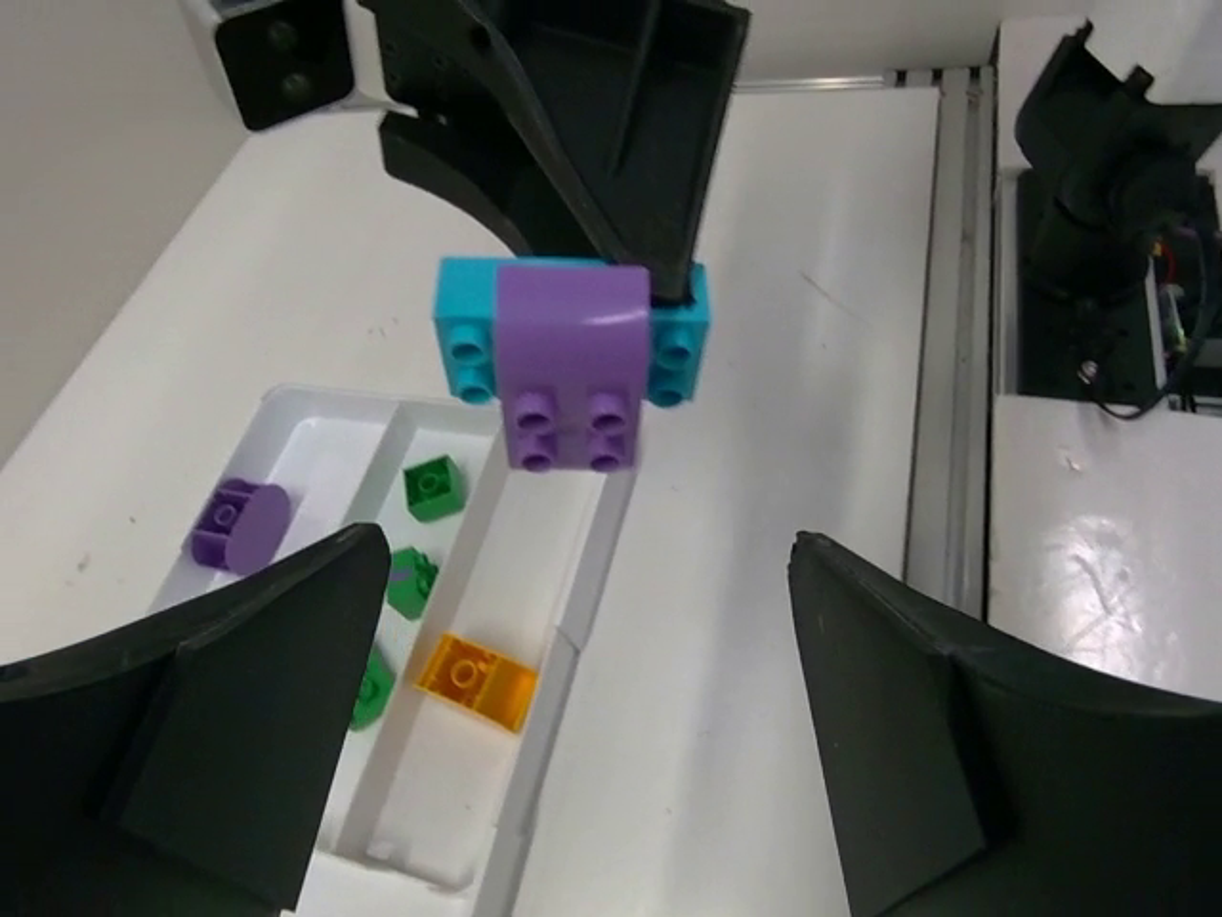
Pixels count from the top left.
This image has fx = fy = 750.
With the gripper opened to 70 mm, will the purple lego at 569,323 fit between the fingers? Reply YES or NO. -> YES
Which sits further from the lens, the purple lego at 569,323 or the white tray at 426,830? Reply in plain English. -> The white tray is further.
